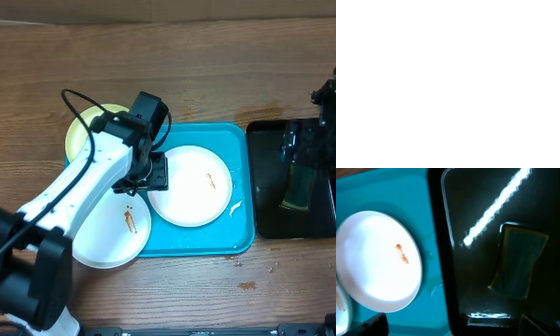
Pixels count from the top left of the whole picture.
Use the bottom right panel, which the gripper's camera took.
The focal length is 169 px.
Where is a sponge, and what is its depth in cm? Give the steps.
Pixel: (519, 261)
Endpoints: (505, 295), (527, 229)
Apparent span = sqrt((527 - 505)^2 + (295 - 229)^2) = 70 px
Real span: about 10.4 cm
Depth = focal length * real span / apparent span = 169 * 10.4 / 70 = 25.1 cm
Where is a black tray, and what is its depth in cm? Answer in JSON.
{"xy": [459, 246], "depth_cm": 26.5}
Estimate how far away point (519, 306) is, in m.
0.260
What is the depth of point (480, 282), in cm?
26.9
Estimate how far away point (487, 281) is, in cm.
26.5
